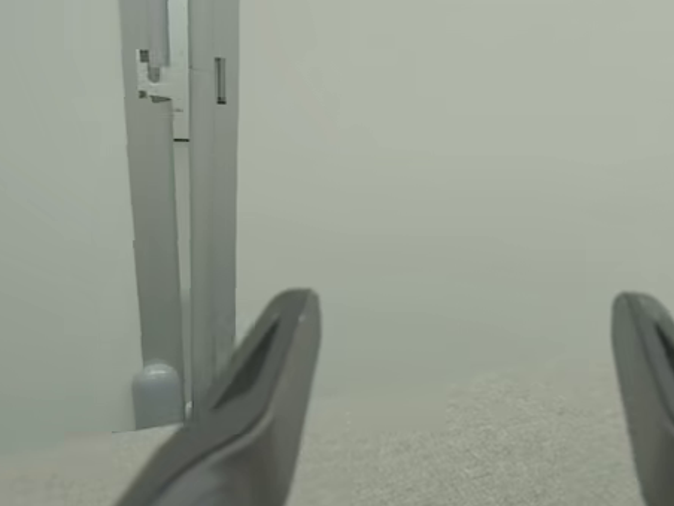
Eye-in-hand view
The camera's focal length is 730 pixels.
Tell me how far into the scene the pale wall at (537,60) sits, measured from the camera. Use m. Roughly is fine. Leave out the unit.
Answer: 0.68
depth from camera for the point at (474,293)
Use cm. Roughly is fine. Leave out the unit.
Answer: 76
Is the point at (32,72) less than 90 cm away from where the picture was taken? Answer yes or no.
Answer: yes
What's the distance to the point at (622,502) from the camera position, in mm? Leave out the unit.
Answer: 305
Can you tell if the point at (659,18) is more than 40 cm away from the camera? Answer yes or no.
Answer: yes
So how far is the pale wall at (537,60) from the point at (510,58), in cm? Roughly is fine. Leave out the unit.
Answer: 3
